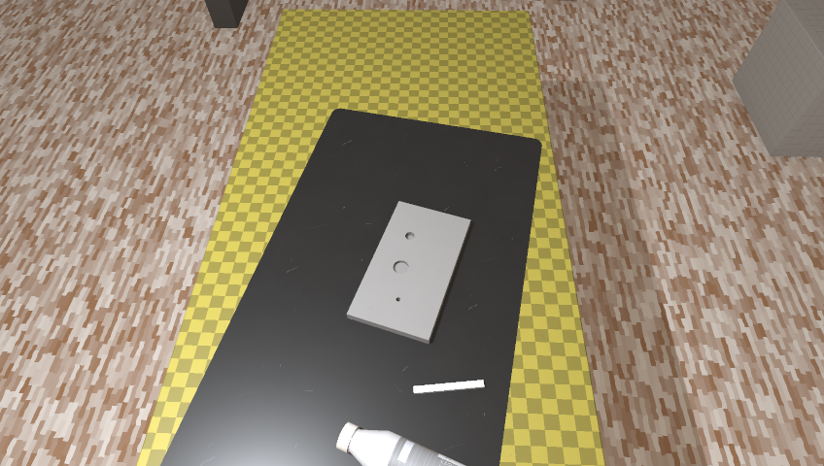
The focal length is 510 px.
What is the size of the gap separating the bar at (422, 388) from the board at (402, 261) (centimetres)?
5
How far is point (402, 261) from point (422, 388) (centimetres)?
18
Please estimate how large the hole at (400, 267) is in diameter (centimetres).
2
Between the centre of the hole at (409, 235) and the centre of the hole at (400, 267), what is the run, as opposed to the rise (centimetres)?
5
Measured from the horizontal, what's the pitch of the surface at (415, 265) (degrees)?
0
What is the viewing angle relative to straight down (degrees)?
35
